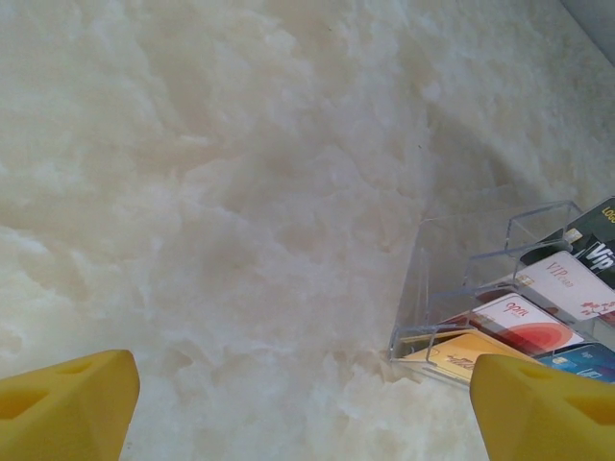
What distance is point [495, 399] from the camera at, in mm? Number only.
84
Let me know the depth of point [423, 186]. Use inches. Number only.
11
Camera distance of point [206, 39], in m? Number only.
0.20
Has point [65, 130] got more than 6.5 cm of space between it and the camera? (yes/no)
Yes.
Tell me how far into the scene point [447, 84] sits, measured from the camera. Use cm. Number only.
31
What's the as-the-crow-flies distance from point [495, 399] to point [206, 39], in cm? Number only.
20
